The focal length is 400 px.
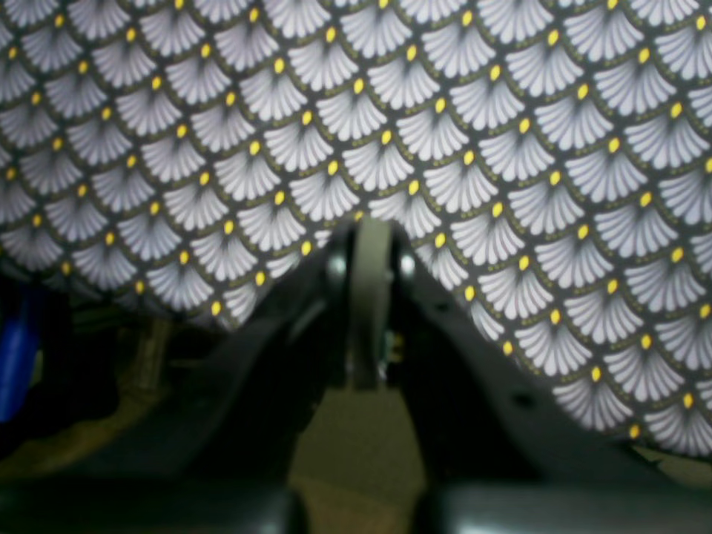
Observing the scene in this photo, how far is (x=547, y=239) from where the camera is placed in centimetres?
18.0

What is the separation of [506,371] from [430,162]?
13.5 cm

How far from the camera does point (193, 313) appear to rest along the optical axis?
19.7cm

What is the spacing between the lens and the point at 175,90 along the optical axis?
7.76 inches

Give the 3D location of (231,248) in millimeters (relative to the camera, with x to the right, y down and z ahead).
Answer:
(-60, -9, 196)

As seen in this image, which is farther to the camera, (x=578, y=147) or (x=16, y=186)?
(x=16, y=186)

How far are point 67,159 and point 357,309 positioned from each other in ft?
0.624

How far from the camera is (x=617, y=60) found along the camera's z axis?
0.581 ft

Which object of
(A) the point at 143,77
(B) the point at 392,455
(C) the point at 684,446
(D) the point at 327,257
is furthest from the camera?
(B) the point at 392,455

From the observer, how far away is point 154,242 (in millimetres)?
199

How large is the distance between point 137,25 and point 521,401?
0.778 feet

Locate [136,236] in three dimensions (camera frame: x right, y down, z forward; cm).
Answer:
(-10.8, -1.5, 20.0)

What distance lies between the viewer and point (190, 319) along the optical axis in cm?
19.8

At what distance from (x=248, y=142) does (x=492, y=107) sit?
0.115 m

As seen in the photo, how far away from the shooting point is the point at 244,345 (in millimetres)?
74

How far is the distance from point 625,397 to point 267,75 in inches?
8.64

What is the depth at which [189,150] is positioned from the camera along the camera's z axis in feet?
0.647

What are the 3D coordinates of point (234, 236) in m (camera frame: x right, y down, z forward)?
(-0.059, -0.015, 0.196)

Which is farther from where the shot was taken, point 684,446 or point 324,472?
point 324,472

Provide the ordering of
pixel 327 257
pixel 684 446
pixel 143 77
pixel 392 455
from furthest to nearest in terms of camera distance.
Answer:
pixel 392 455 > pixel 143 77 > pixel 684 446 > pixel 327 257

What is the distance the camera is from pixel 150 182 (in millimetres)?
200

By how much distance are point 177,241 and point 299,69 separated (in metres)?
0.102

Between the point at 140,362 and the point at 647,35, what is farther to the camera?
the point at 140,362
